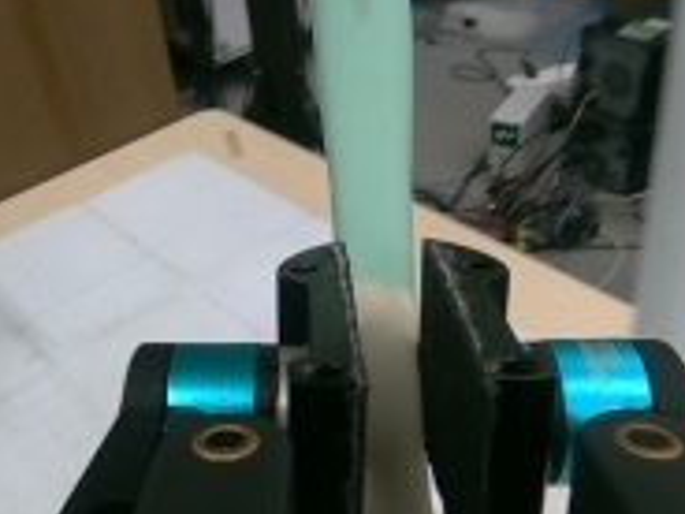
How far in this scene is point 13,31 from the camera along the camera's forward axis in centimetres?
198.3

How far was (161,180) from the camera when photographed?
2.625 ft

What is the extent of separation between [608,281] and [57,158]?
146.4 centimetres

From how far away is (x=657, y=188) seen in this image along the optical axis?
23.3 centimetres

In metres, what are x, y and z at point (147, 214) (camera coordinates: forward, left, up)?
(0.751, 0.183, 0.040)

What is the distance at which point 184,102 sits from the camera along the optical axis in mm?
2501

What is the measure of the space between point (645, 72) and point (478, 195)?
46.7 cm

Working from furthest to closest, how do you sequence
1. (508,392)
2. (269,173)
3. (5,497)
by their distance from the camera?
(269,173), (5,497), (508,392)

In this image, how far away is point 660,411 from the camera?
0.079 m

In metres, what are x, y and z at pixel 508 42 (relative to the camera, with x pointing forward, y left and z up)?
(2.625, -0.523, 0.680)

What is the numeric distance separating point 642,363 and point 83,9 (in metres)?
2.222

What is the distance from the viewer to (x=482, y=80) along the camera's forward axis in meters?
2.450

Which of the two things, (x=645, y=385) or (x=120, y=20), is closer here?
(x=645, y=385)

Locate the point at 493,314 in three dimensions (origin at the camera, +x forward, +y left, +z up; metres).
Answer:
(0.090, -0.017, -0.006)

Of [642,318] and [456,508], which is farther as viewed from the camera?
[642,318]

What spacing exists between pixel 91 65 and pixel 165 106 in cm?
27.4

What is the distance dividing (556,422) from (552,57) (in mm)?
2572

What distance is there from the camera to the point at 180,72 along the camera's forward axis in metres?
2.520

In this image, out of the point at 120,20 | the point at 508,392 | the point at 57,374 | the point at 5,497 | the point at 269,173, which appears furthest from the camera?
the point at 120,20

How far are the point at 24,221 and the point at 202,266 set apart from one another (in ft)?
0.739

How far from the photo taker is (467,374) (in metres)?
0.086

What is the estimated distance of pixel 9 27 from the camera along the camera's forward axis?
1971 mm

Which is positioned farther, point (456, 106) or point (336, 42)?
point (456, 106)
